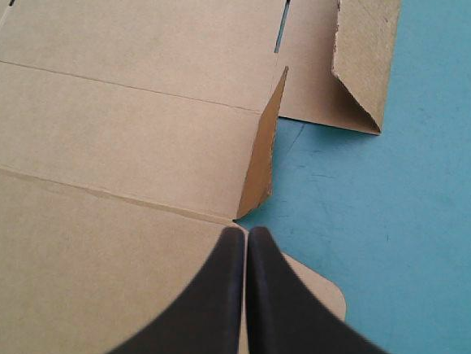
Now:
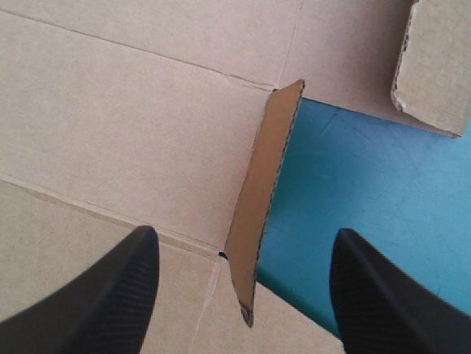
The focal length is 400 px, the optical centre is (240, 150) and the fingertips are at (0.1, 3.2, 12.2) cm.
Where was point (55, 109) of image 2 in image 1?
[113, 134]
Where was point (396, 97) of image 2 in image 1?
[333, 71]
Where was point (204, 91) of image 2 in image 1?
[217, 117]
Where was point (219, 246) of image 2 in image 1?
[233, 215]
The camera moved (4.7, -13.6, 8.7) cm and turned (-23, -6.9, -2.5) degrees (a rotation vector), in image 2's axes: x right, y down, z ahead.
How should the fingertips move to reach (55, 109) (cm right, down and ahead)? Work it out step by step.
In image 1: (113, 134)
Lens distortion: small
Without the rotation = (113, 134) rotated by (23, 6.9, 2.5) degrees = (159, -41)
Disparity in y = -41 − 109 = -150 px
Pixels from centre = -41 − 150 = -191 px
Depth = (focal length × move down − pixels from centre × move ahead) ÷ disparity = (400 × (-13.6) − (-191) × 8.7) ÷ (-150) = (-5440 − (-1661.7)) ÷ (-150) = -3778.3 ÷ (-150) = 25.2 cm
Right of the camera ≈ -11.5 cm
Down from the camera ≈ -2.5 cm
Offset = (right, down, depth) − fingertips = (-11.5, -2.5, 25.2) − (0.1, 3.2, 12.2) = (-11.6, -5.7, 13.0) cm
Is that point where the fingertips would close? no
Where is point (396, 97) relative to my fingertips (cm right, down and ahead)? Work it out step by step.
In image 1: (333, 71)
Lens distortion: small
Without the rotation = (333, 71) rotated by (23, 6.9, 2.5) degrees = (418, -123)
Disparity in y = -123 − 97 = -220 px
Pixels from centre = -123 − 150 = -273 px
Depth = (focal length × move down − pixels from centre × move ahead) ÷ disparity = (400 × (-13.6) − (-273) × 8.7) ÷ (-220) = (-5440 − (-2375.1)) ÷ (-220) = -3064.9 ÷ (-220) = 13.9 cm
Right of the camera = (x − centre x) × depth ÷ focal length = (396 − 240) × 13.9 ÷ 400 = 5.4 cm
Down from the camera = (y − centre y) × depth ÷ focal length = (97 − 150) × 13.9 ÷ 400 = -1.8 cm
Offset = (right, down, depth) − fingertips = (5.4, -1.8, 13.9) − (0.1, 3.2, 12.2) = (5.3, -5.0, 1.7) cm
Is that point where the fingertips would close? no
